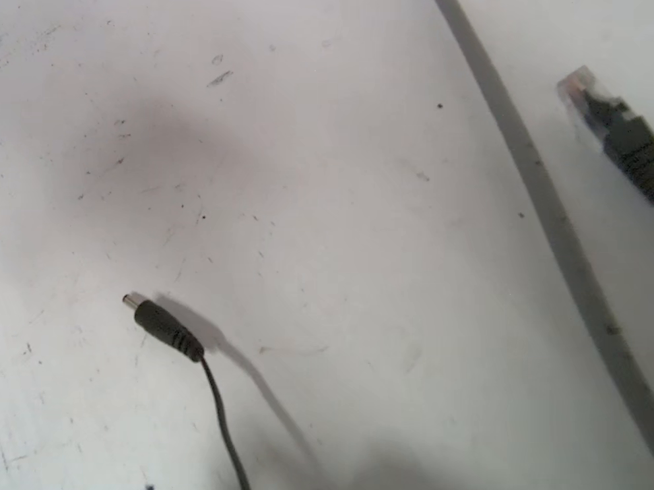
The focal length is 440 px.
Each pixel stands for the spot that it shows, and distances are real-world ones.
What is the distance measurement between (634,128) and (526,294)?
53 millimetres

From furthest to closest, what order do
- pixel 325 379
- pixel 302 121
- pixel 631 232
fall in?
pixel 302 121
pixel 631 232
pixel 325 379

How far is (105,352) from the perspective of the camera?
0.430ft

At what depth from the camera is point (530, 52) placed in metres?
0.182

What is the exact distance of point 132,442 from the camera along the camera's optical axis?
0.120 meters

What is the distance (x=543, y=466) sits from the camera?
0.398ft

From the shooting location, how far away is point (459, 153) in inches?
6.39

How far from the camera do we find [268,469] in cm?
11.8

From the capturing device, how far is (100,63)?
0.188 meters

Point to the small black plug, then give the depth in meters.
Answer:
(162,326), 0.129 meters

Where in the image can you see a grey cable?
(524, 159)

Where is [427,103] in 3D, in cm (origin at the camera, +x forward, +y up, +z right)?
(17.2, 4.7, 3.3)

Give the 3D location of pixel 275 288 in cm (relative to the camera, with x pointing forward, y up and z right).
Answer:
(14.1, -1.3, -1.7)

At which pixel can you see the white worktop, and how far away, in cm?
(284,44), 18.8 cm

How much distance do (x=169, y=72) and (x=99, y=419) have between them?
13.5 cm

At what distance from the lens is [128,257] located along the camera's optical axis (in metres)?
0.146

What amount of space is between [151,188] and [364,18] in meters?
0.109

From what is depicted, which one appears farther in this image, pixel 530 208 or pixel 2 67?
pixel 2 67

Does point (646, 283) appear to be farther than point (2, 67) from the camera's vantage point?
No

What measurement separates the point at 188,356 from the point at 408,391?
0.207 feet
